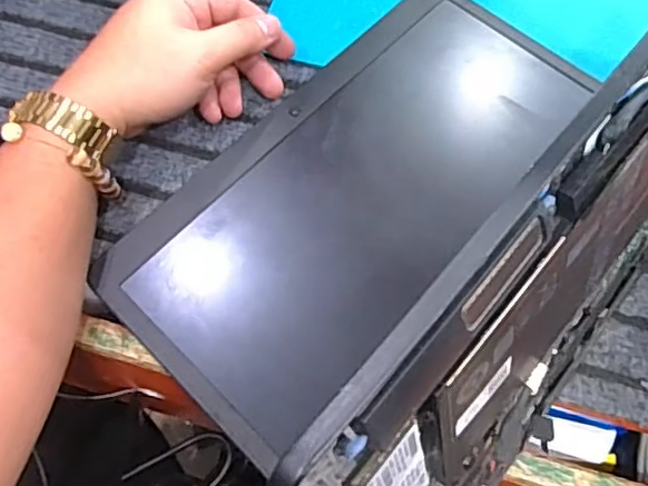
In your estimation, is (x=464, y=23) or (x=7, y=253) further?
(x=464, y=23)

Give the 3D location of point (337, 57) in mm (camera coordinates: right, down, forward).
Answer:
(10, -138, 444)

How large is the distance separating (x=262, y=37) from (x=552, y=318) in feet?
0.828

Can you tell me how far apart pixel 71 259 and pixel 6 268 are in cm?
3.8

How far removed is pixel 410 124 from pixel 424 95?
0.026 metres

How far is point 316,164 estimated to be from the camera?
40.7 centimetres

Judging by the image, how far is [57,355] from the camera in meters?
0.343

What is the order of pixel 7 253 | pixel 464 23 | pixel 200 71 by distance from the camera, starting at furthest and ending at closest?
pixel 464 23 → pixel 200 71 → pixel 7 253

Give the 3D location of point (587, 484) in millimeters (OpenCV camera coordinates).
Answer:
(136, 121, 344)

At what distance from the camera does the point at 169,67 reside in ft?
1.170

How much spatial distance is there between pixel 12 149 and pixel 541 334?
11.08 inches

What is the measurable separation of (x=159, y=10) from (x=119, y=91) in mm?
55

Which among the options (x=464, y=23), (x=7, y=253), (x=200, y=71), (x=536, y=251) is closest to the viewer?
(x=536, y=251)

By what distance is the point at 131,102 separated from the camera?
1.170 feet

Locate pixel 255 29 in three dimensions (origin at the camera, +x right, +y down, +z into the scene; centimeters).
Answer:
(-4.4, -13.7, 38.3)

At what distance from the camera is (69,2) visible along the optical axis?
0.472 metres

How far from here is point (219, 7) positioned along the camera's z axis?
38.9 cm

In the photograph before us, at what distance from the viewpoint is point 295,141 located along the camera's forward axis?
1.343 feet

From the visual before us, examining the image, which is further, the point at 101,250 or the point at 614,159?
the point at 101,250

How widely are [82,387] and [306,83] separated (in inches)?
10.40

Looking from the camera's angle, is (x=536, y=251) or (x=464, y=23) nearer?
(x=536, y=251)

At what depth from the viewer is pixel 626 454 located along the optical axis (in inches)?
16.74

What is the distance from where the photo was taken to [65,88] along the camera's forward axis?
353 millimetres
